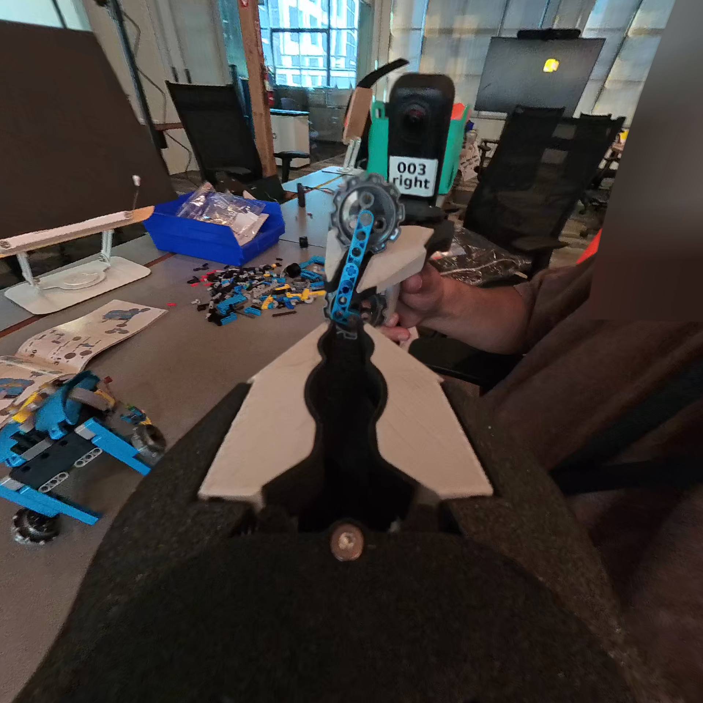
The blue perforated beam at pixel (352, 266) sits 150 mm from the camera.
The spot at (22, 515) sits 262 mm from the camera.
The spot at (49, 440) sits 255 mm from the camera.
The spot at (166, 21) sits 3748 mm from the camera.
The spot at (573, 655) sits 40 mm from the camera.
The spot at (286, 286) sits 650 mm from the camera.
